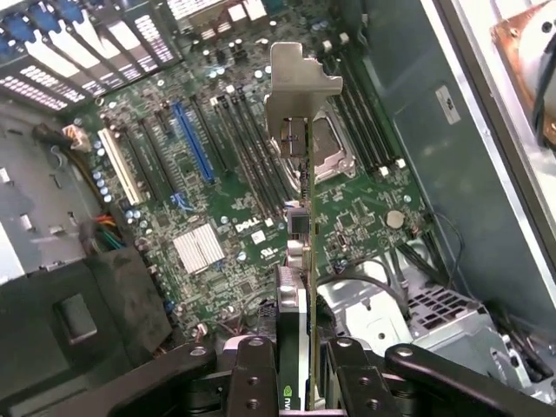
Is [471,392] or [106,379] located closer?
[471,392]

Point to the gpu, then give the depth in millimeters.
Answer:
[301,96], 129 millimeters

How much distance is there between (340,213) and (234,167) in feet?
0.421

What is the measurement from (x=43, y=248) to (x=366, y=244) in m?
0.304

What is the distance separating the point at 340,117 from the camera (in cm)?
37.8

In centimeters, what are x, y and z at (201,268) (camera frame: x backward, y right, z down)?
(-37.1, -8.2, 6.0)

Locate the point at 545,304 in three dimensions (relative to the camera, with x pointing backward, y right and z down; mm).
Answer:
(-250, 198, 68)

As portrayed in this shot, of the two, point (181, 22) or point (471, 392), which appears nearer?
point (471, 392)

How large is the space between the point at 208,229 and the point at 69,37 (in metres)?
0.206

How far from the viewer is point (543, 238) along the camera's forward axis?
9.25 inches

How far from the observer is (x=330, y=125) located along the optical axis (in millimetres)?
375

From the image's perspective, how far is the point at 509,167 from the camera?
0.234m

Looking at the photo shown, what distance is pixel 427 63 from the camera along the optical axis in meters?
0.270

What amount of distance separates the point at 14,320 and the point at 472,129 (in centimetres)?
34.8

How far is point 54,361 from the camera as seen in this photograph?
0.229m

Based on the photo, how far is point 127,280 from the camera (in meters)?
0.304

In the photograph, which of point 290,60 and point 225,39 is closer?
point 290,60

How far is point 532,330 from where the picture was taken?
291 millimetres
